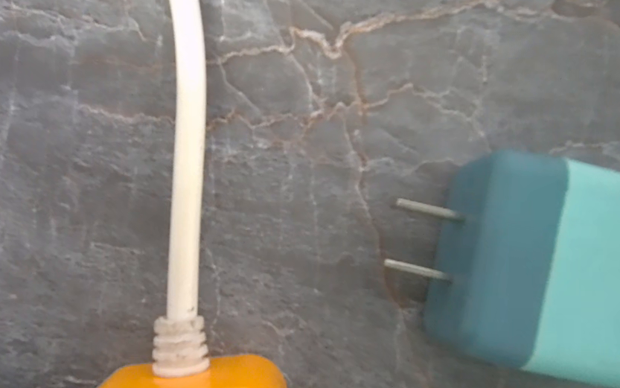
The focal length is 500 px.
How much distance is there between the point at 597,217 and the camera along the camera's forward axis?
110mm

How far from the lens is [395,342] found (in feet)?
0.427

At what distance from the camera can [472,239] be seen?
11.3 cm

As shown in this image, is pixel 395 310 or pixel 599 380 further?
pixel 395 310

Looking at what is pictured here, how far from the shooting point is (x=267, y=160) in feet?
0.434

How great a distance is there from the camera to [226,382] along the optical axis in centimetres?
10.1

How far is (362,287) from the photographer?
0.430 feet

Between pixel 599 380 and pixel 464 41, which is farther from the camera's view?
pixel 464 41

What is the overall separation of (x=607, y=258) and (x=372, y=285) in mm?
49

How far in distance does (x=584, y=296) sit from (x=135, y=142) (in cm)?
10.7

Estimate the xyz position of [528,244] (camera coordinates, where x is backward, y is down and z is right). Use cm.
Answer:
(-10.8, 1.0, 4.2)

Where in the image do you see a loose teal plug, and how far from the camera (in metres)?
(575,275), 0.108 metres

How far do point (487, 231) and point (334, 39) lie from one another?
0.060 metres

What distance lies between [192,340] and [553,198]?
0.080 m

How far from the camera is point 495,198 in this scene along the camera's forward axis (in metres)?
0.110

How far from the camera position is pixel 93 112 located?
129mm

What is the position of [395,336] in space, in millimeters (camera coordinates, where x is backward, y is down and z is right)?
(-130, 35, 21)

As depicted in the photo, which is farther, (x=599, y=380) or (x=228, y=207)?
(x=228, y=207)
